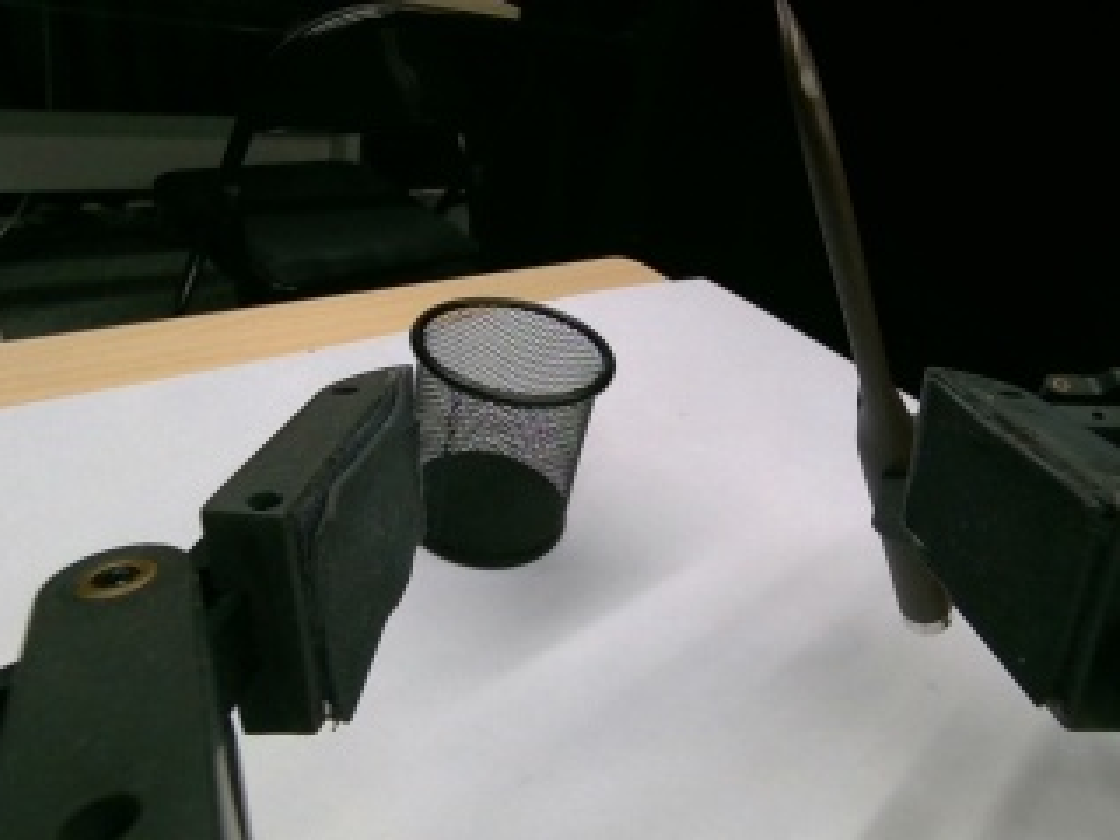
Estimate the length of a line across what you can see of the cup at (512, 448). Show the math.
True size ~ 12.8 cm
Edge pixels: (512, 299), (512, 565)
Size in the image = 565 - 299 = 266 px
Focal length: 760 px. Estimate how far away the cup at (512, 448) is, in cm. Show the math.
Depth = focal length * true size / size in the image = 760 * 12.8 / 266 = 36.6 cm
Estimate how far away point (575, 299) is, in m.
0.623
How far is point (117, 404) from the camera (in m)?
0.392
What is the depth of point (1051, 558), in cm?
7.9
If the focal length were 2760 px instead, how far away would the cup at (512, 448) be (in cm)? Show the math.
Depth = focal length * true size / size in the image = 2760 * 12.8 / 266 = 132.8 cm
